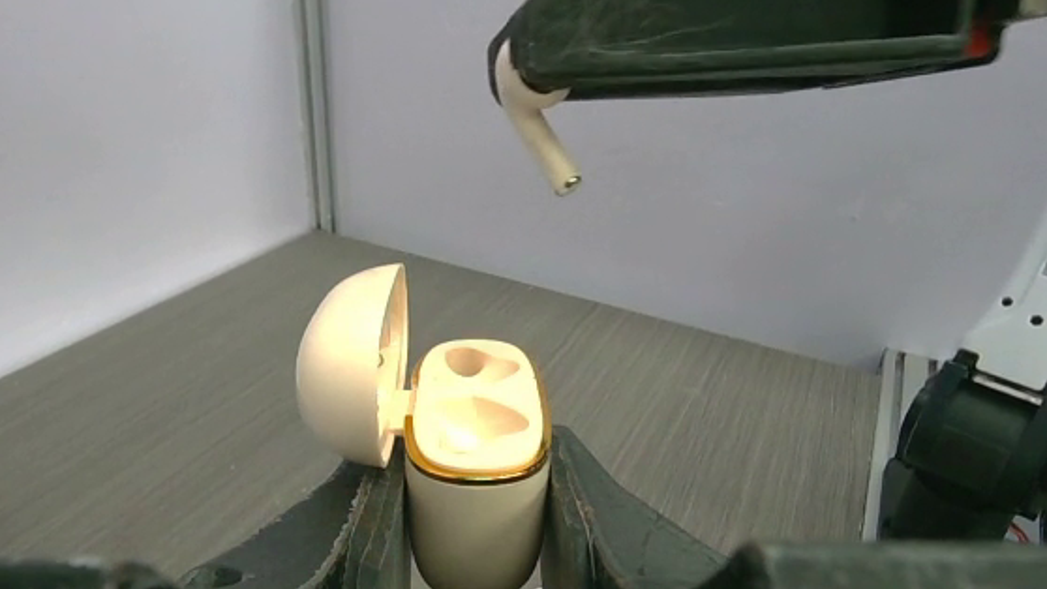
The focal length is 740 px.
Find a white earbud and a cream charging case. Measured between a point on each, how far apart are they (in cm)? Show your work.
White earbud: pixel (522, 102), depth: about 13.3 cm
Cream charging case: pixel (473, 415), depth: about 11.8 cm
Gap in the image plane: about 5.6 cm
Depth gap = 13.3 - 11.8 = 1.5 cm
Distance = sqrt(gap in the image plane^2 + depth gap^2) = sqrt(5.6^2 + 1.5^2) = 5.8 cm
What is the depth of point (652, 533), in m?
0.088
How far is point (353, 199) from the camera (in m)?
0.997
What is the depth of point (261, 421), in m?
0.609
